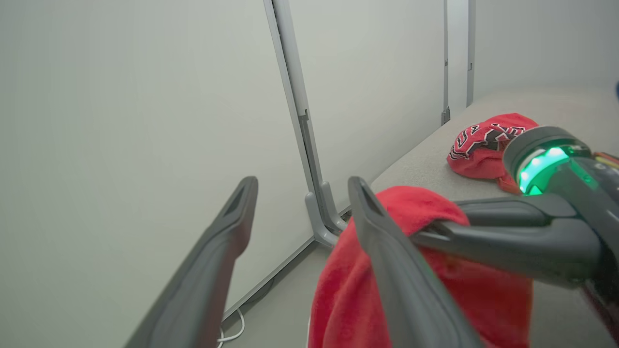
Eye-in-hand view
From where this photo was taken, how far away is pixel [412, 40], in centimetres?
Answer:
104.3
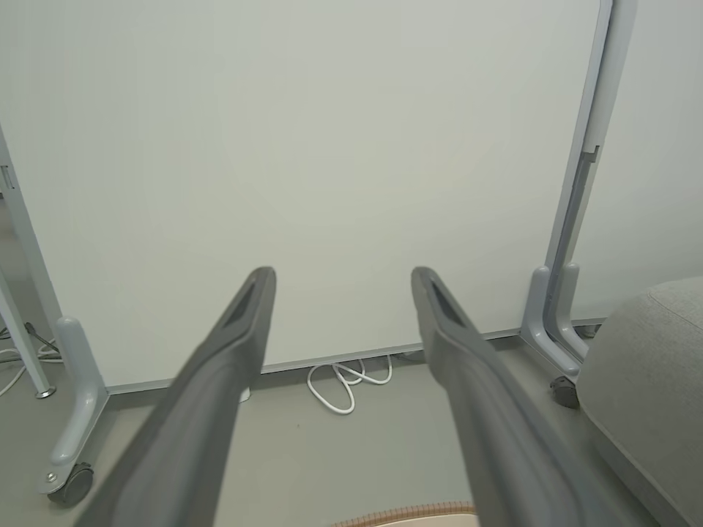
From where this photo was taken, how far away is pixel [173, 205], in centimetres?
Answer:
57.6
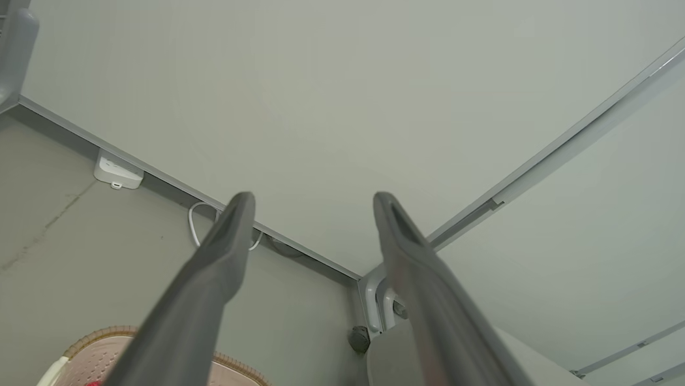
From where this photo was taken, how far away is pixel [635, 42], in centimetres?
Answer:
60.4
